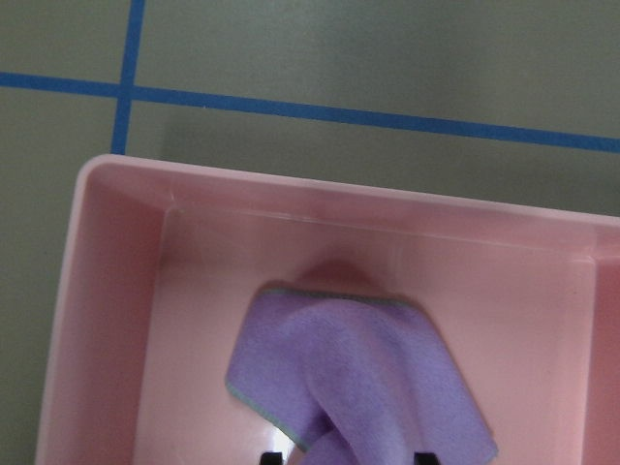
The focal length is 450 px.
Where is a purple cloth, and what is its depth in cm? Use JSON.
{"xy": [358, 368], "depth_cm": 24.4}
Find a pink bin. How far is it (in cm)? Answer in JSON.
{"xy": [116, 320], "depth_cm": 25.9}
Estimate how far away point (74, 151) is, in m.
0.317
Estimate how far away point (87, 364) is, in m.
0.234
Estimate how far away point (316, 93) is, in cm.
32.1
